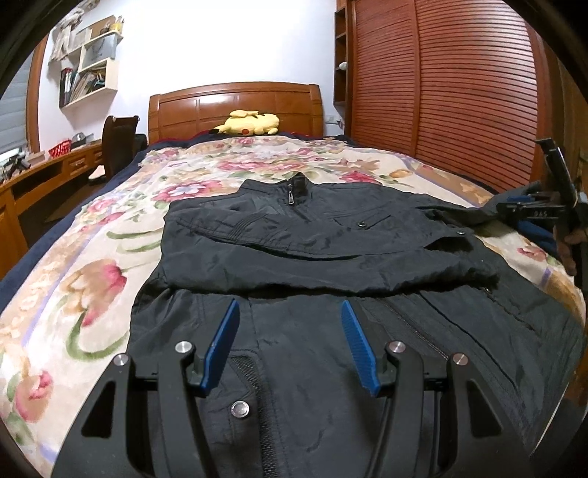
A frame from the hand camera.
Now find how far pixel (274, 51) is from the yellow plush toy seen at (249, 122). Answer in inches. Answer: approx. 31.7 inches
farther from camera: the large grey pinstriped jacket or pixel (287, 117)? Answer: I don't see any large grey pinstriped jacket in this image.
At which pixel can you see a headboard, and how far away, in inches? Answer: (236, 106), 59.2 inches
depth of the black jacket seen at (330, 249)
Answer in inches. Answer: approx. 11.8 inches
